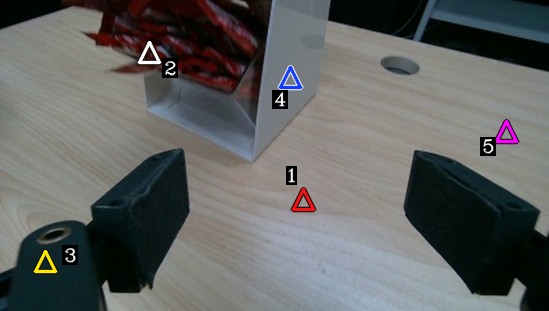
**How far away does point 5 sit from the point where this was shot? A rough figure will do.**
282mm

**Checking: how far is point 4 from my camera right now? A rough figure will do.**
242mm

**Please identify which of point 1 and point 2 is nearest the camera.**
point 2

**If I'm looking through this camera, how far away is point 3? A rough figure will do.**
53mm

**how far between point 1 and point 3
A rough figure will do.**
182mm

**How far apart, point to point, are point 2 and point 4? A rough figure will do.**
112mm

